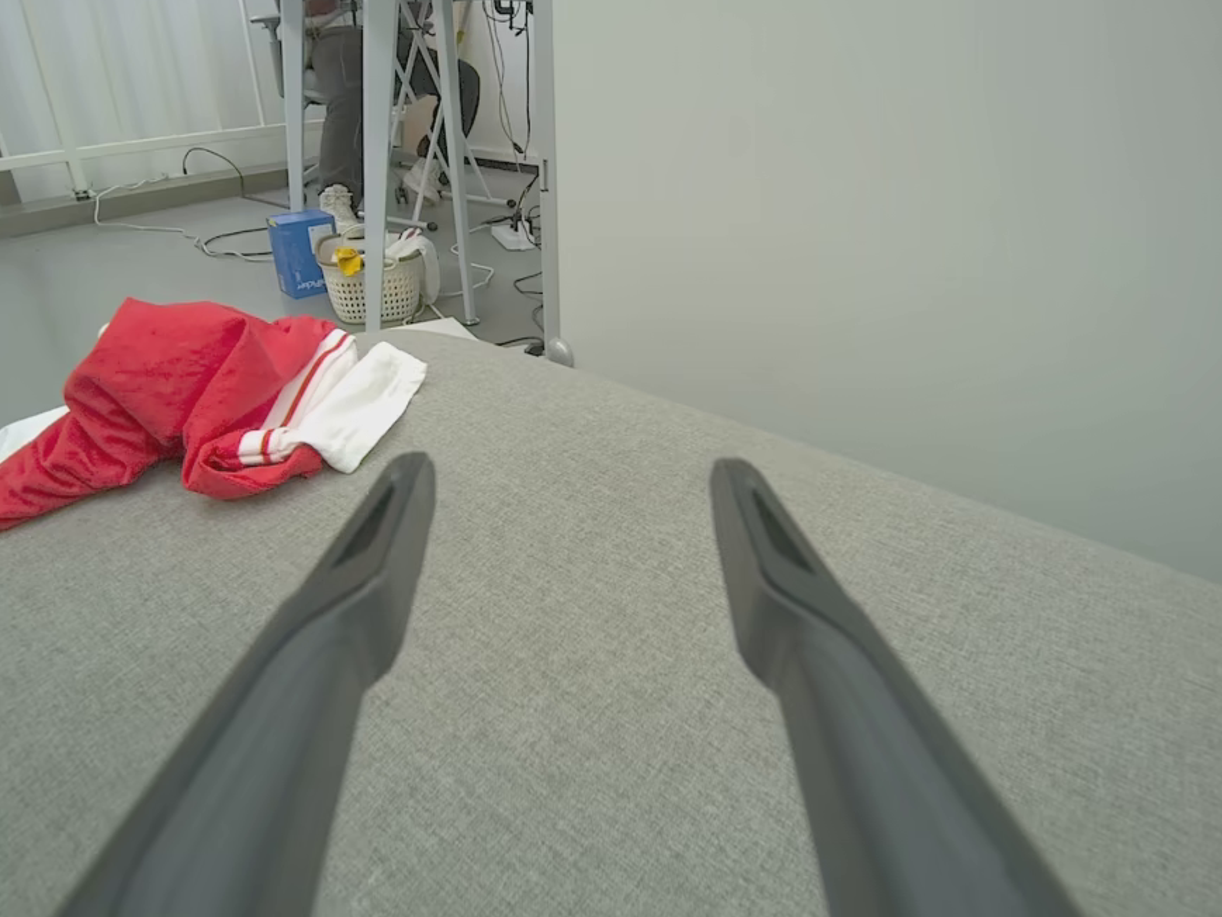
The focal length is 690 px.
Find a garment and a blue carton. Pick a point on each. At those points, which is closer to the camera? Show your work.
Garment: at (214, 388), depth ≈ 33.9 cm
Blue carton: at (301, 229), depth ≈ 156.5 cm
Depths: 33.9 < 156.5
Closer to the camera: garment
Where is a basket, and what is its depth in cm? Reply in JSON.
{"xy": [401, 290], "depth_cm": 144.2}
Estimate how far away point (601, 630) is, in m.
0.26
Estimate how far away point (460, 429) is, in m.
0.40
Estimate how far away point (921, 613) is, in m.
0.26
